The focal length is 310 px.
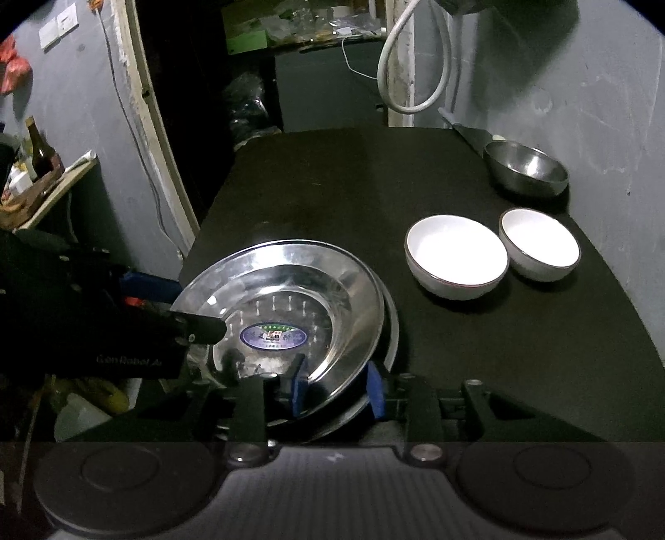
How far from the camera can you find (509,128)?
43.5 centimetres

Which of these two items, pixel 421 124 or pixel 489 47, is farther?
pixel 421 124

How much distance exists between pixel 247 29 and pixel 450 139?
1.733 metres

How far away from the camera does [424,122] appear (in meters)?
0.736

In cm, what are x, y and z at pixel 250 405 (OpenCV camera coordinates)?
(-2.3, 3.2, 7.5)

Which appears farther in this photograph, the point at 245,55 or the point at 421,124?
the point at 245,55

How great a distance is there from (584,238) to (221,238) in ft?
1.440

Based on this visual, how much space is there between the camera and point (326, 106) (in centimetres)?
102.9

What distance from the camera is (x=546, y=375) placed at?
185 millimetres

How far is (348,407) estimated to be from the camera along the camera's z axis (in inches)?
5.88

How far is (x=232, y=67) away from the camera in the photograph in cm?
145.6

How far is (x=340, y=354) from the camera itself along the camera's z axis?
16.8 centimetres

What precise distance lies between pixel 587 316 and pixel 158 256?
4.039ft

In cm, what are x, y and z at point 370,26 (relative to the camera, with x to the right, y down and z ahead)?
(13.5, -107.3, 93.1)

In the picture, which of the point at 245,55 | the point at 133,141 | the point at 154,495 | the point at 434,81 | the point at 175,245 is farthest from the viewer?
the point at 245,55

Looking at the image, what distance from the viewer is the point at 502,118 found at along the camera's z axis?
0.448 meters

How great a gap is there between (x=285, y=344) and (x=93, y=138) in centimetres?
99.5

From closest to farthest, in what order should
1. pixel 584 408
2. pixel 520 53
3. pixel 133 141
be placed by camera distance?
pixel 584 408 → pixel 520 53 → pixel 133 141

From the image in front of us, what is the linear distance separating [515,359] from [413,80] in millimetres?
748

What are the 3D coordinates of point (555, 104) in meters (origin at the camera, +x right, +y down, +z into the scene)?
(0.307, -0.257, 0.294)

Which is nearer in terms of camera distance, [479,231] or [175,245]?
[479,231]

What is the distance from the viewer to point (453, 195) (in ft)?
1.161

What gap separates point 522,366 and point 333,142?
0.450m
